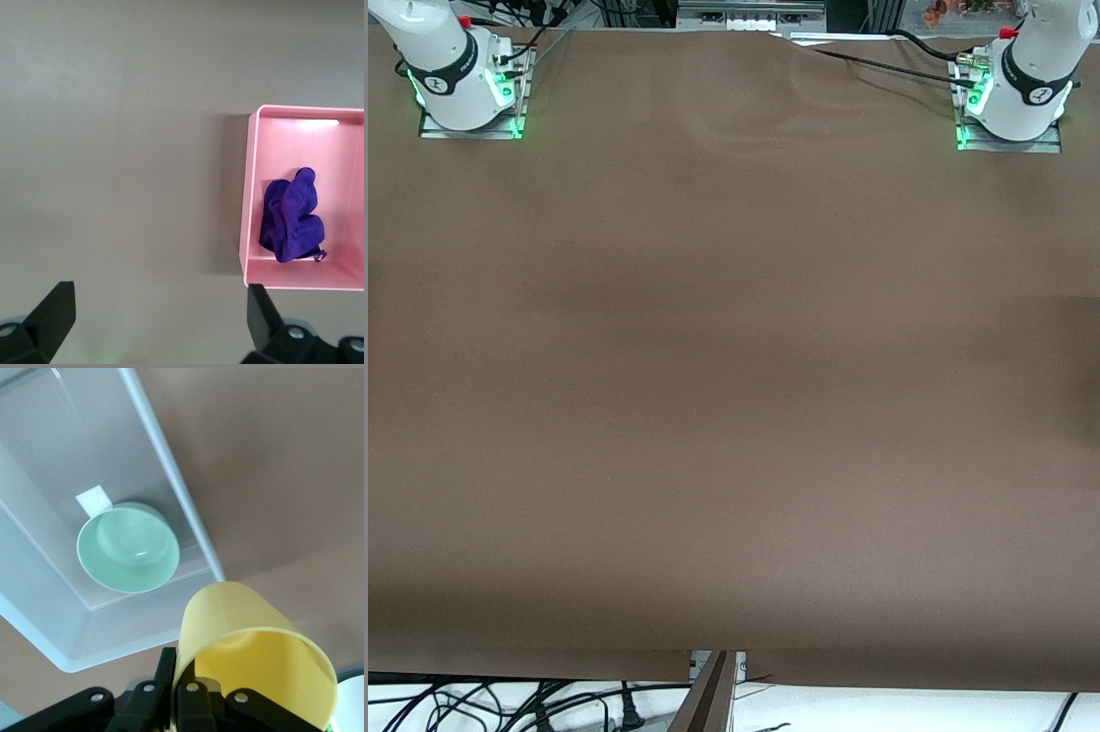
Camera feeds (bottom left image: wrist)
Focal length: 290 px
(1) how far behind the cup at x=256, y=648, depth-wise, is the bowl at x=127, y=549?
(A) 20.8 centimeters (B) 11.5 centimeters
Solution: A
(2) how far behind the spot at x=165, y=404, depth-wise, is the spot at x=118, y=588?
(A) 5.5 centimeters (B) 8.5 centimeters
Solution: B
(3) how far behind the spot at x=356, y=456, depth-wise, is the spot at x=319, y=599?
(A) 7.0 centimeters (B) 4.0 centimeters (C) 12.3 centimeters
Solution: C
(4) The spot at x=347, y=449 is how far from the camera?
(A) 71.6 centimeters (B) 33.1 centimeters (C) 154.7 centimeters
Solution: B
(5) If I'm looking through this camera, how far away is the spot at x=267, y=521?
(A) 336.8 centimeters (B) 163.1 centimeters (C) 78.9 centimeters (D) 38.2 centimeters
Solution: D
